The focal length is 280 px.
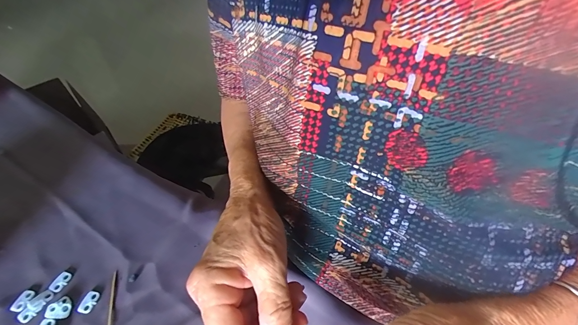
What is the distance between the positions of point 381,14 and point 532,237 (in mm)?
157

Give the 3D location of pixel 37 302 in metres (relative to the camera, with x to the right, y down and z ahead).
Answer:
(-0.232, 0.129, 0.256)

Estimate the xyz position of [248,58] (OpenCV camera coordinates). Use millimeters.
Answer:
(-34, -89, 236)

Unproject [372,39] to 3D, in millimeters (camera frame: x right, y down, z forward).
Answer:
(43, -62, 141)

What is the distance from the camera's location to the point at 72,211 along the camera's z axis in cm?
31.6

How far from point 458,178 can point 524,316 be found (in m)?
0.094

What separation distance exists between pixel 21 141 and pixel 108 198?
22.8 centimetres

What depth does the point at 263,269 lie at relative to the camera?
0.176 meters

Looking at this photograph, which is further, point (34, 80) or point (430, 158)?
point (34, 80)

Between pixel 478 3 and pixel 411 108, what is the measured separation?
0.051 meters

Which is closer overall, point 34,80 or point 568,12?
point 568,12

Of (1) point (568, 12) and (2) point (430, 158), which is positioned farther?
(2) point (430, 158)

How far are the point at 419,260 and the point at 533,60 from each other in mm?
130

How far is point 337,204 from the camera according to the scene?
21.0 cm

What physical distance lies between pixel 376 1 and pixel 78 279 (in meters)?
0.346

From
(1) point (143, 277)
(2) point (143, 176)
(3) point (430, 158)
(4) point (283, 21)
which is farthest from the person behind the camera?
(2) point (143, 176)

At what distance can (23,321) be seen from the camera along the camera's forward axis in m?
0.249

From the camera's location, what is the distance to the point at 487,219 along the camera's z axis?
162 millimetres

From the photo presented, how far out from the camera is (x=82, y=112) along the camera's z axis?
922 mm

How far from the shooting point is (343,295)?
0.250 m

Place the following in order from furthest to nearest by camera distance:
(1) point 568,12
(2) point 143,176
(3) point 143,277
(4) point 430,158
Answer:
1. (2) point 143,176
2. (3) point 143,277
3. (4) point 430,158
4. (1) point 568,12

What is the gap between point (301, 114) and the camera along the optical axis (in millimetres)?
187

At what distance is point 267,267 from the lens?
0.578 feet
